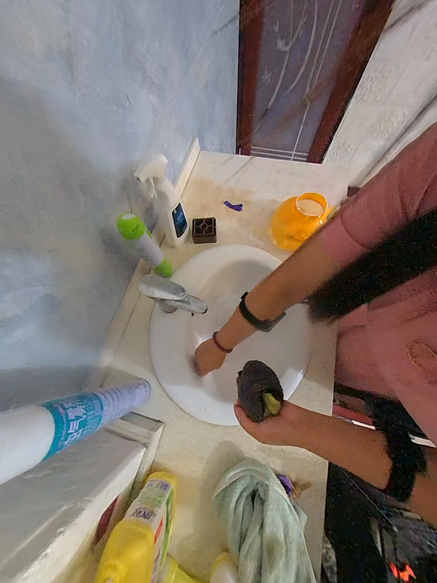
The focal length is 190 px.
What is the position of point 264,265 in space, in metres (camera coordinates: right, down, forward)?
(0.154, -0.088, 0.620)

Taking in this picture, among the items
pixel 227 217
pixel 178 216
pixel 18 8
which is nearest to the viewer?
pixel 18 8

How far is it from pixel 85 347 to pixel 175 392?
244 mm

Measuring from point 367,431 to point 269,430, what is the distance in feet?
0.456

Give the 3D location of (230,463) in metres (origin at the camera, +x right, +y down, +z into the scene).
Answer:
(0.027, 0.398, 0.432)

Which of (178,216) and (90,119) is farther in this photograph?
(178,216)

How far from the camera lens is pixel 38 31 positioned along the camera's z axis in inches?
9.94

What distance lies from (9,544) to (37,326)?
0.857ft

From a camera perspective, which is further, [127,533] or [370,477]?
[127,533]

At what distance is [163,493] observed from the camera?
1.165 feet

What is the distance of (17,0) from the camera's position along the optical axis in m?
0.227

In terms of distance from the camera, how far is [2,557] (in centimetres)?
17.4

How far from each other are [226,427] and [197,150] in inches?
39.38

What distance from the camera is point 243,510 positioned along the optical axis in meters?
0.375

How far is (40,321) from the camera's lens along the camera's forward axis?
0.330 m

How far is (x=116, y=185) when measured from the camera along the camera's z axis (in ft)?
1.396

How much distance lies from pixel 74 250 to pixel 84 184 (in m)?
0.126

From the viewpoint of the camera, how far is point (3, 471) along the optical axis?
18.0 cm

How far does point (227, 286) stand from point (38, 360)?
48.4 centimetres

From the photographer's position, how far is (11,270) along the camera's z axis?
26.9cm

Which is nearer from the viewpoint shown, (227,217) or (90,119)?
(90,119)

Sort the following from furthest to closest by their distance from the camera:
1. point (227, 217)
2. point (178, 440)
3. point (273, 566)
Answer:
point (227, 217) > point (178, 440) > point (273, 566)

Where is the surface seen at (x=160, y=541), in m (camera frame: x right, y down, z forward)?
(-0.098, 0.417, 0.312)
